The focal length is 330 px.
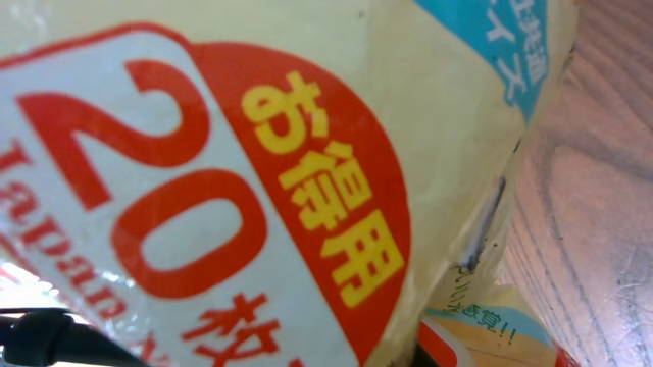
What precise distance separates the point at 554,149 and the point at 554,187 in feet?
0.09

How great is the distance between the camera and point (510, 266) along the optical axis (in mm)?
243

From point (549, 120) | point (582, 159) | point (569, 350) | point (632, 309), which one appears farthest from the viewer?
point (549, 120)

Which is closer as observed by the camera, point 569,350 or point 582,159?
point 569,350

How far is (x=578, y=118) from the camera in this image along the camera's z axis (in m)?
0.22

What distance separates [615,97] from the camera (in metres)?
0.20

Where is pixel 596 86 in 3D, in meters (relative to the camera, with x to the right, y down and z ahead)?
(0.177, -0.062, 0.212)

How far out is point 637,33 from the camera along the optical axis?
19.6 centimetres

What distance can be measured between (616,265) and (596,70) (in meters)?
0.13

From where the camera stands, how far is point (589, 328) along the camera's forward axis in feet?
0.60

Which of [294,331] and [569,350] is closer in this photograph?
[294,331]

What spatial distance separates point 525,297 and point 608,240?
6.6 centimetres

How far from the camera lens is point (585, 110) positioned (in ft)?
0.71

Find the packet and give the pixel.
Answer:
(255,174)

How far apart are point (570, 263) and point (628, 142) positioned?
0.08 m

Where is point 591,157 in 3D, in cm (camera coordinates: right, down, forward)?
(16.7, -1.5, 20.4)

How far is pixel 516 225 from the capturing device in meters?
0.25

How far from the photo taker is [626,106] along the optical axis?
0.628 ft
